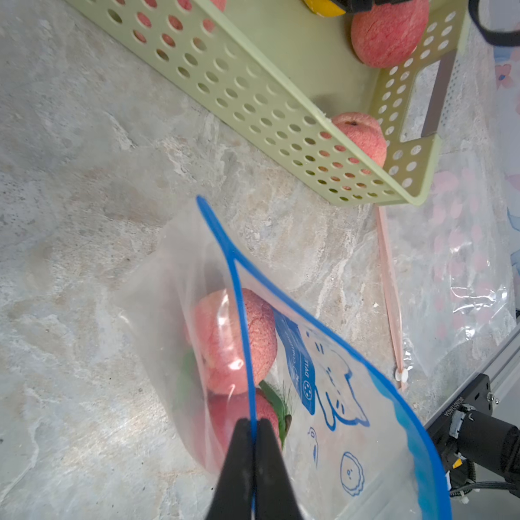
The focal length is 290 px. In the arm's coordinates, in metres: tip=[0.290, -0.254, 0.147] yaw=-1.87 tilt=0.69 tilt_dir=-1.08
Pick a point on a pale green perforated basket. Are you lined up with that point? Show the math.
Pale green perforated basket: at (264, 91)
Going straight down, the gripper lands at: (162, 340)
Gap right in the image ≈ 0.045 m
Gap up in the image ≈ 0.148 m
Image right, in the arm's axes = (cos(yaw), sin(yaw)) = (cos(-1.87), sin(-1.87)) = (-0.295, -0.956)
Image up, in the arm's axes = (-sin(yaw), cos(yaw)) = (0.956, -0.295)
Move = gap right × image right + gap up × image up = 0.045 × (-0.295, -0.956) + 0.148 × (0.956, -0.295) = (0.128, -0.087) m
Goal = tip + move = (0.290, -0.254) + (0.128, -0.087) = (0.418, -0.341) m
Distance to move = √(0.128² + (-0.087)²) = 0.155 m
Lined up (within 0.02 m)? 0.155 ≥ 0.02, so no
